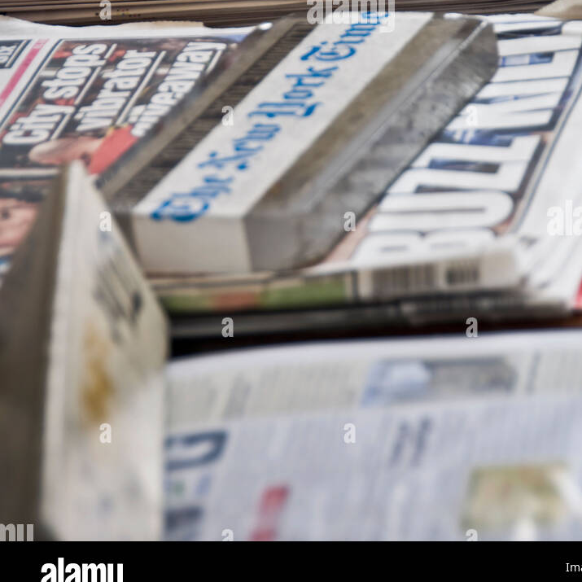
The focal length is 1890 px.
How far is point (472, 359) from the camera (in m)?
0.87
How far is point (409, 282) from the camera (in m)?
0.91
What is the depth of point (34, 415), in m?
0.78
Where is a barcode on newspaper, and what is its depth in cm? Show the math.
Position in the image: (421, 277)
Endpoints: (369, 282), (479, 272)
Span in the image = √((479 − 369)² + (282 − 272)²) = 110 px
Physical span ≈ 5.3 cm
Distance = focal length × physical span / span in the image = 1890 × 5.3 / 110 = 91.1 cm
